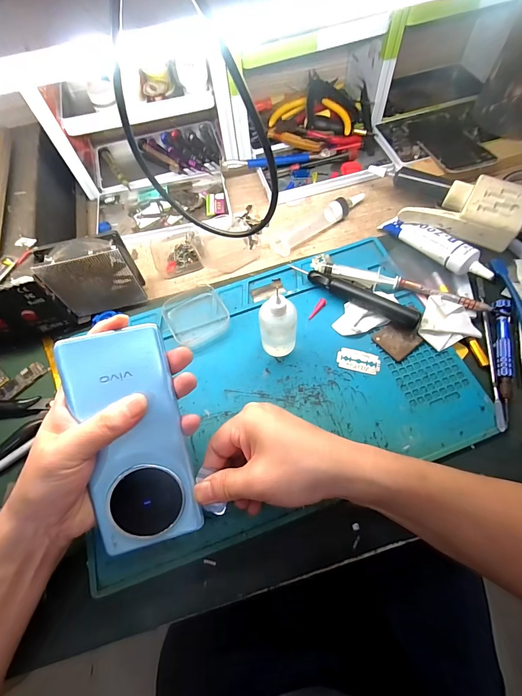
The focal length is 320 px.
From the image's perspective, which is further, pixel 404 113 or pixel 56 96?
pixel 404 113

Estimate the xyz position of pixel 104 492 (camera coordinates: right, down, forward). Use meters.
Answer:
(-0.116, 0.108, 0.238)

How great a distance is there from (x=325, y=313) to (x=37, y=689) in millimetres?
1226

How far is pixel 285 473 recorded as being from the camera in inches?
8.43

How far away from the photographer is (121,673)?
855mm

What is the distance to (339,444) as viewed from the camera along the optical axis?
227 mm

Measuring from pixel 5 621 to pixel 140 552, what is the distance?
89 millimetres

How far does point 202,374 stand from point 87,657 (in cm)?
103.9

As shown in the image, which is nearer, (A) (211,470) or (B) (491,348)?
(A) (211,470)

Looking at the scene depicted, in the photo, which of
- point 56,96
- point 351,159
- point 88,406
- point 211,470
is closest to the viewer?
point 88,406

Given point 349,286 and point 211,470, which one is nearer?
point 211,470

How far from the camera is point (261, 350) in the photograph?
341 millimetres

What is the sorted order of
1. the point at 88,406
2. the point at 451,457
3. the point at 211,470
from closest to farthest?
the point at 88,406, the point at 211,470, the point at 451,457

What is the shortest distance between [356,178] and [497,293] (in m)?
0.230

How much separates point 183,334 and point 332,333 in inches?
6.38

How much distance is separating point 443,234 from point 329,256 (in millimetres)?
127

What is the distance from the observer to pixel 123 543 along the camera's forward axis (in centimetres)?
24.1

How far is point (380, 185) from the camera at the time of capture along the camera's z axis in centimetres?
44.1

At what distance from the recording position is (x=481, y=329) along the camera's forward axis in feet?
1.099

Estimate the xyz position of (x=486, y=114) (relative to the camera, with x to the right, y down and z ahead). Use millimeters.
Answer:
(307, -318, 435)

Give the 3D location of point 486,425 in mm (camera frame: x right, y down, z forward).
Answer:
(205, 71, 291)

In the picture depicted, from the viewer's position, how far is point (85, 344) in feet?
0.763

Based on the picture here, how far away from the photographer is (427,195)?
0.407 metres
